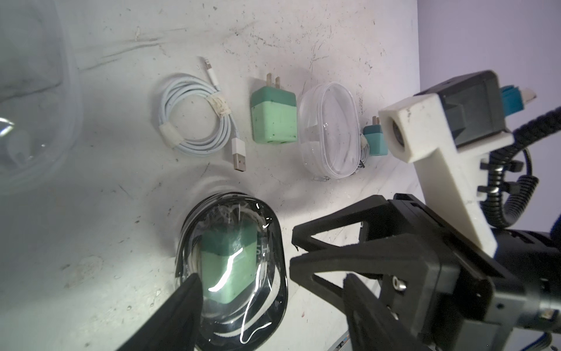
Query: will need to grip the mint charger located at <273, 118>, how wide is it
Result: 4.5 centimeters
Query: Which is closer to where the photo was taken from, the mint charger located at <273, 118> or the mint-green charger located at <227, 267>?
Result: The mint-green charger
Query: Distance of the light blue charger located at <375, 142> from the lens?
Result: 32.3 centimeters
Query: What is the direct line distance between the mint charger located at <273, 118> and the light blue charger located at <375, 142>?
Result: 21.9 centimeters
